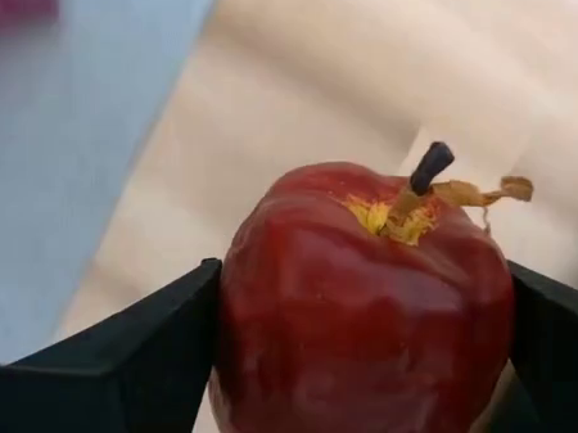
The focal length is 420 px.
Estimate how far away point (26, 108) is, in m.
0.20
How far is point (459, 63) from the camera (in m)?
0.21
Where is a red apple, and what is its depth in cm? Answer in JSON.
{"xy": [364, 306], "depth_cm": 7.3}
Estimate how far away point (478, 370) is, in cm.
8.2
